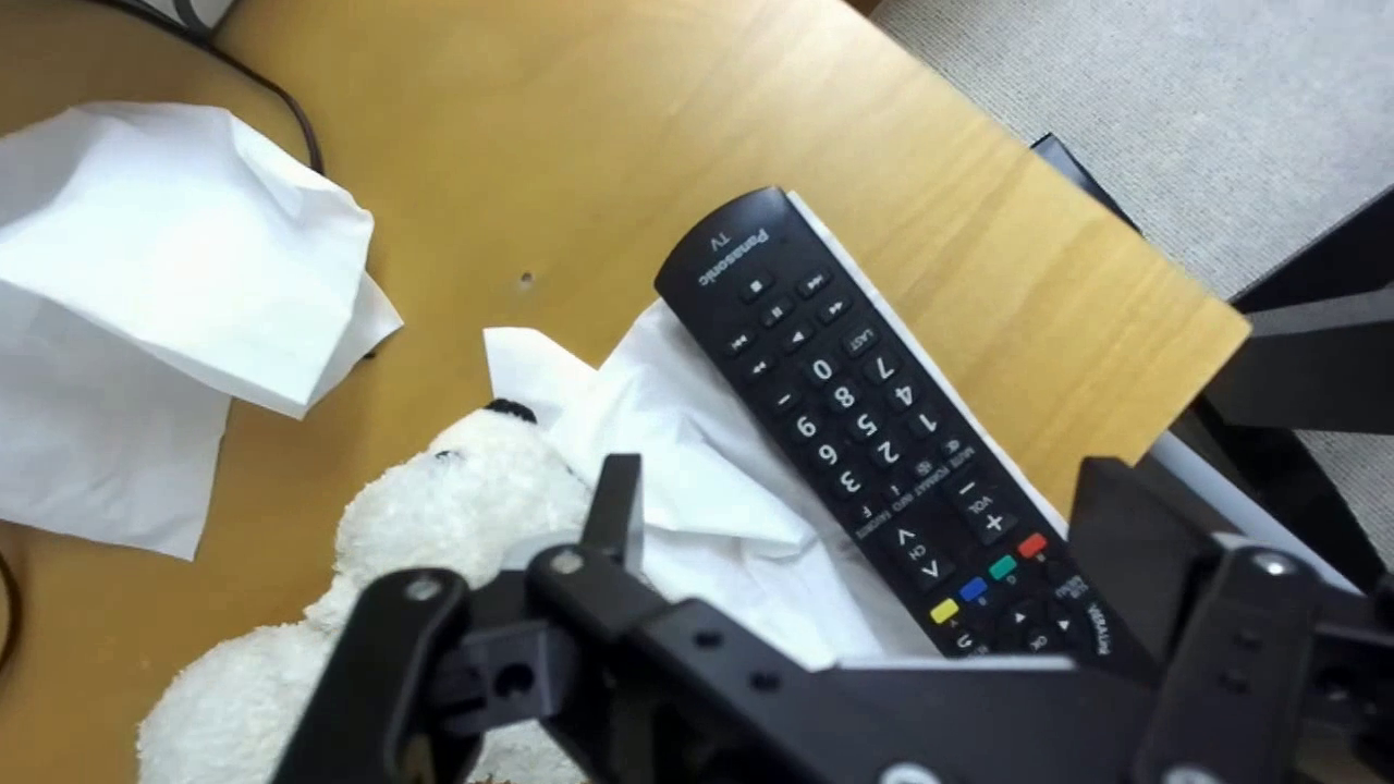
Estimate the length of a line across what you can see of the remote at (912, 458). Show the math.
True size: about 5.0 cm
Edge pixels: (837, 519), (970, 413)
Size in the image = sqrt((970 - 837)^2 + (519 - 413)^2) = 170 px
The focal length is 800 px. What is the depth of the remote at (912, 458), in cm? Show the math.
Depth = focal length * true size / size in the image = 800 * 5.0 / 170 = 23.5 cm
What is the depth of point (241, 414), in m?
0.284
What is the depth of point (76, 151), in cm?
25.9
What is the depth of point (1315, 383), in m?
0.641
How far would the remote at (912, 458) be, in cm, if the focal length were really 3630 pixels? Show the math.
Depth = focal length * true size / size in the image = 3630 * 5.0 / 170 = 106.8 cm
